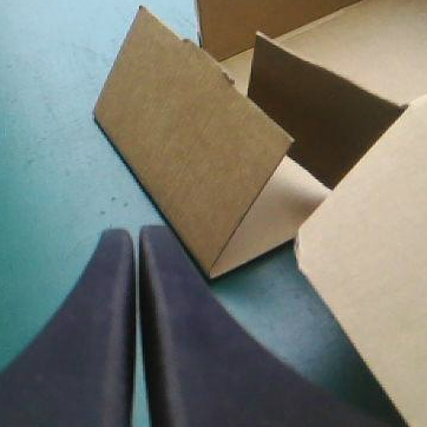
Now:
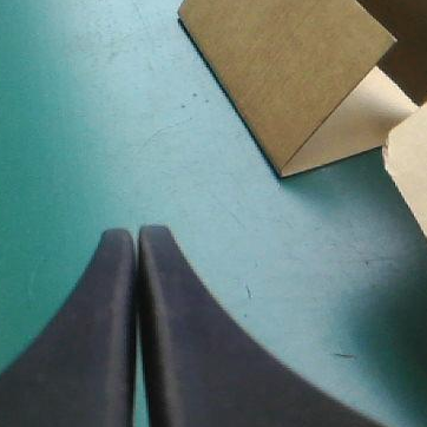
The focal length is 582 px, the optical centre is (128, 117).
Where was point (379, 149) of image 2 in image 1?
[292, 245]
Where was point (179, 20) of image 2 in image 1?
[95, 120]
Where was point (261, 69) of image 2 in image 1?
[174, 169]
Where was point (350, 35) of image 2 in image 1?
[252, 139]
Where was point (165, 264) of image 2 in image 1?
on the gripper
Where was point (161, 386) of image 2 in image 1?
on the gripper
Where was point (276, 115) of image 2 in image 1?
[193, 216]
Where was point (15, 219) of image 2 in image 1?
out of view
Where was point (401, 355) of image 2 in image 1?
out of view
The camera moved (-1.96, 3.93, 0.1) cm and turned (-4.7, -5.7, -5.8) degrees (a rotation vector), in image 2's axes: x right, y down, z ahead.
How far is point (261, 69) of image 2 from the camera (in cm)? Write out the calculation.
Match in image 1: (174, 169)
Lens distortion: small
Without the rotation = (174, 169) rotated by (4.7, 5.7, 5.8) degrees = (229, 129)
Parallax in y = 129 - 69 = 60 px
Pixels from centre = 129 - 117 = 12 px
Depth = (focal length · move down - pixels from centre · move ahead) / parallax = (582 · 3.93 - 12 · 0.1) / 60 = (2287.26 - 1.2) / 60 = 2286.06 / 60 = 38.1 cm
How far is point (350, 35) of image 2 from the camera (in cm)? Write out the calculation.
Match in image 1: (252, 139)
Lens distortion: small
Without the rotation = (252, 139) rotated by (4.7, 5.7, 5.8) degrees = (313, 107)
Parallax in y = 107 - 35 = 72 px
Pixels from centre = 107 - 117 = -10 px
Depth = (focal length · move down - pixels from centre · move ahead) / parallax = (582 · 3.93 - (-10) · 0.1) / 72 = (2287.26 - (-1)) / 72 = 2288.26 / 72 = 31.8 cm
